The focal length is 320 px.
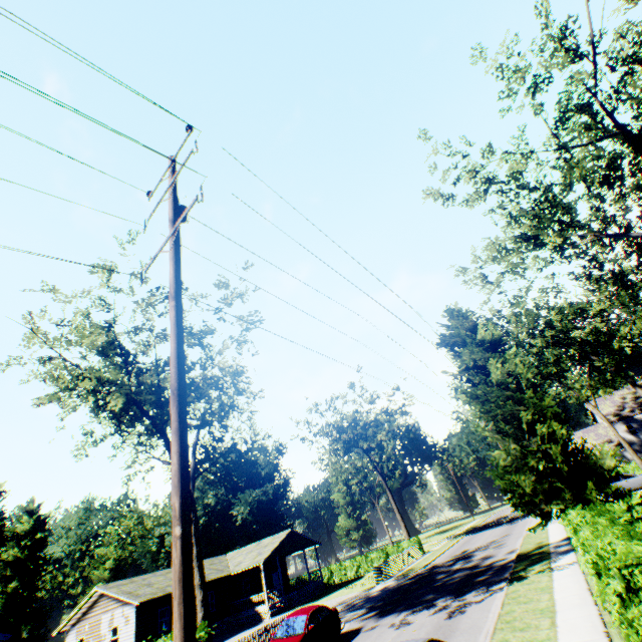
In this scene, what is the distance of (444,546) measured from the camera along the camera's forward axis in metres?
38.5

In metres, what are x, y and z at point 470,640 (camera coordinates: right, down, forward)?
(4.86, 10.36, 10.41)

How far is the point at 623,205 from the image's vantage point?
62.8ft

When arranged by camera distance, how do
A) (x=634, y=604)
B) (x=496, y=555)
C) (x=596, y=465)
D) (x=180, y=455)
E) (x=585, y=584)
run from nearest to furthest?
(x=180, y=455) < (x=634, y=604) < (x=585, y=584) < (x=596, y=465) < (x=496, y=555)

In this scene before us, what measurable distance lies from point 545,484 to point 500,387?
19.3 feet

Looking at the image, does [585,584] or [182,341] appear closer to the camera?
[182,341]

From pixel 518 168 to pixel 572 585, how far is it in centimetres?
1843

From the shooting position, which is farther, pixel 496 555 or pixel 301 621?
pixel 496 555

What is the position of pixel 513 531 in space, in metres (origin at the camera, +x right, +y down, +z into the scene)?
(19.02, 20.81, 31.78)

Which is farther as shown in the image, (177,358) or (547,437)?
(547,437)

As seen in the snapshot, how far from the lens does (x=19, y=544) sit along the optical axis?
165ft

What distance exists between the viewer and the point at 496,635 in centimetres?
980

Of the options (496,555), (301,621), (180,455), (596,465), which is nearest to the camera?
(180,455)

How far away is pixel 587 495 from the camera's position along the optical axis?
16891 millimetres

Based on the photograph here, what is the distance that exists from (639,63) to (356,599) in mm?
36515

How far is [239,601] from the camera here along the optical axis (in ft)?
107

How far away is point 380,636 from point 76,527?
9377 cm

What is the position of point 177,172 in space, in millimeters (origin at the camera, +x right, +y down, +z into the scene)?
(-3065, -3172, 6836)

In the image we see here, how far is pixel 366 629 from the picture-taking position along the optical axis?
15719 millimetres

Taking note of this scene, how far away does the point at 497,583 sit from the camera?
1585 centimetres

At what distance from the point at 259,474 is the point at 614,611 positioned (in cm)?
6030

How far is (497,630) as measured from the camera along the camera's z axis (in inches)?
399

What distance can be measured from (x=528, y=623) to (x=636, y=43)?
2427 cm
